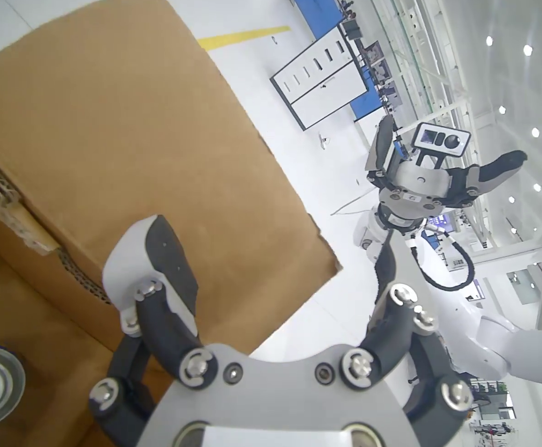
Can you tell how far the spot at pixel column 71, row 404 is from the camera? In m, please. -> 0.199
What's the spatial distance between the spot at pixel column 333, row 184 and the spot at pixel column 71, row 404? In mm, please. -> 3133
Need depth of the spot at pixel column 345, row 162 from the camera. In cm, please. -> 379.7
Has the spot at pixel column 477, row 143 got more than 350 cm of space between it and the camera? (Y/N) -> Y
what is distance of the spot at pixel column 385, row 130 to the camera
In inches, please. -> 8.7
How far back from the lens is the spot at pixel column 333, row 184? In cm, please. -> 305.0
